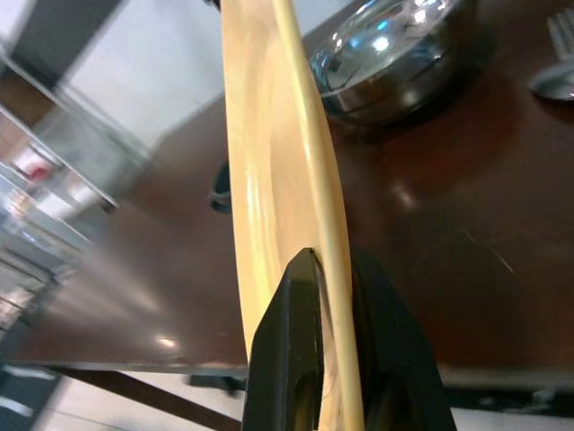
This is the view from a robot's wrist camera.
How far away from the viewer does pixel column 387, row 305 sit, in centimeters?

7.4 cm.

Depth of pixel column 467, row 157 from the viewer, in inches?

10.6 in.

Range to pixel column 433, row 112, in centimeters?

32.3 cm.

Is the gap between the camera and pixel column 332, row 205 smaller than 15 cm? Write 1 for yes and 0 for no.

1

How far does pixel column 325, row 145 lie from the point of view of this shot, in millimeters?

74 mm.

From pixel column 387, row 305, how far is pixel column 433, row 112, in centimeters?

29.3 cm.

